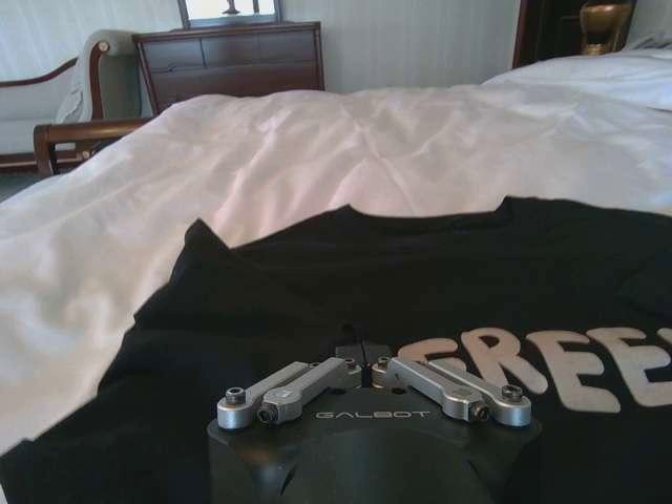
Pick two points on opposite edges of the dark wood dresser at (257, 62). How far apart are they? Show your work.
True span: about 114.8 cm
Opposite edges: (144, 73), (322, 57)
Span in the image = sqrt((322 - 144)^2 + (73 - 57)^2) = 179 px
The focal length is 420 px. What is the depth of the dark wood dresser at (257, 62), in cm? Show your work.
Distance = focal length * true span / span in the image = 420 * 114.8 / 179 = 269.4 cm
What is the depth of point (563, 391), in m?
0.21
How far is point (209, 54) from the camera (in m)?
2.62
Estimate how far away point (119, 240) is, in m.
0.41
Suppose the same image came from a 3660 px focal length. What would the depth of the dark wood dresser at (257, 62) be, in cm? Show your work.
Distance = focal length * true span / span in the image = 3660 * 114.8 / 179 = 2347.3 cm
